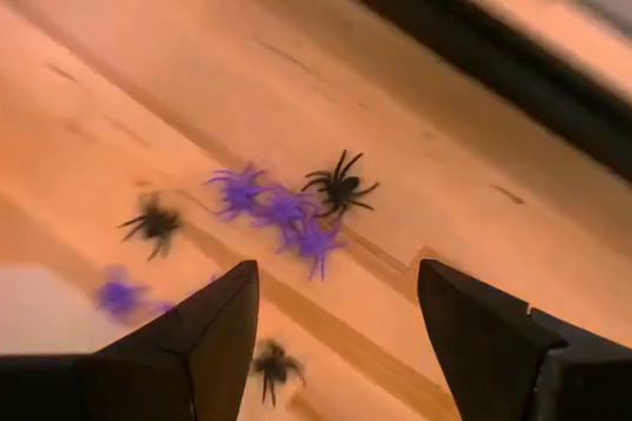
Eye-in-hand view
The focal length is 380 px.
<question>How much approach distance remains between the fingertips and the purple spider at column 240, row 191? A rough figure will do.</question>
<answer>8 cm</answer>
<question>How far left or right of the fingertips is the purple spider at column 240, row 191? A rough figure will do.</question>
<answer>4 cm left</answer>
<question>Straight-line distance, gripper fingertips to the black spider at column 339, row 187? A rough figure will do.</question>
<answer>8 cm</answer>
